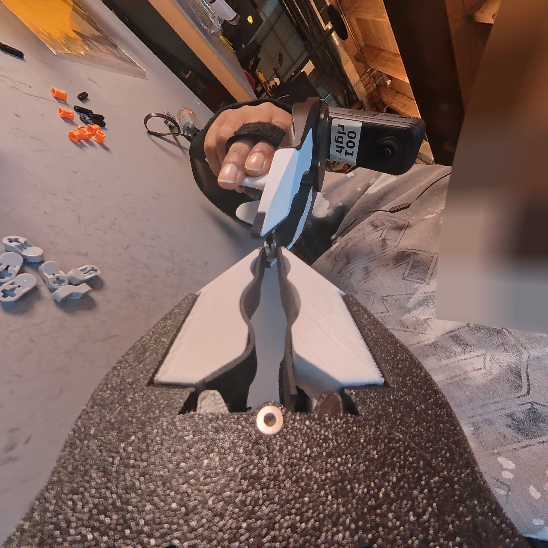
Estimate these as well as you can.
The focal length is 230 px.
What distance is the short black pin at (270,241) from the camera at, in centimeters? approximately 15.0 centimeters
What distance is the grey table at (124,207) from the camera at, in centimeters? approximately 18.8 centimeters
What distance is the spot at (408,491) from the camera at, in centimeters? approximately 4.2 centimeters
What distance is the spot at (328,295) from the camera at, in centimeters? approximately 9.6 centimeters
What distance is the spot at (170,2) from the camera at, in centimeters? approximately 41.6 centimeters
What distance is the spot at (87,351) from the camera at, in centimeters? approximately 11.7 centimeters
